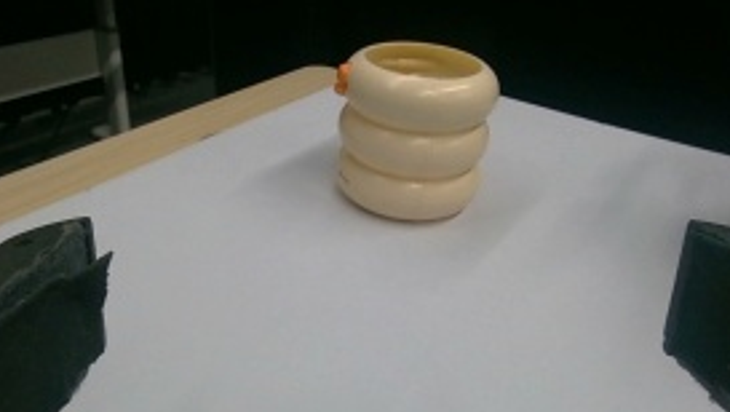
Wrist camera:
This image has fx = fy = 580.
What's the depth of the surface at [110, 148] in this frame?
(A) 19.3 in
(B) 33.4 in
A
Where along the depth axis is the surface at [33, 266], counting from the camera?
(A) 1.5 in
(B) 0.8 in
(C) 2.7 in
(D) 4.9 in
C
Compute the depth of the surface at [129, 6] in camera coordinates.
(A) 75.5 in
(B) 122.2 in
A
